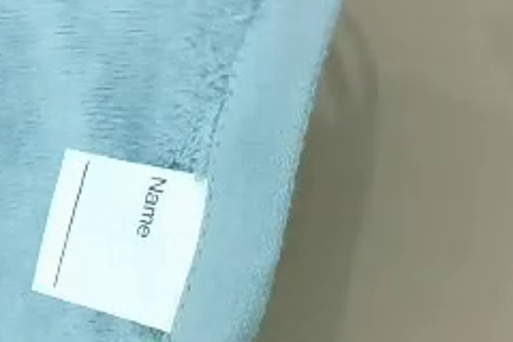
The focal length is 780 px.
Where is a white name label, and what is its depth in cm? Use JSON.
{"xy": [122, 227], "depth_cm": 14.2}
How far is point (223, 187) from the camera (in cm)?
13.3
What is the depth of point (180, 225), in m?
0.138
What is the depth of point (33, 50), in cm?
20.2
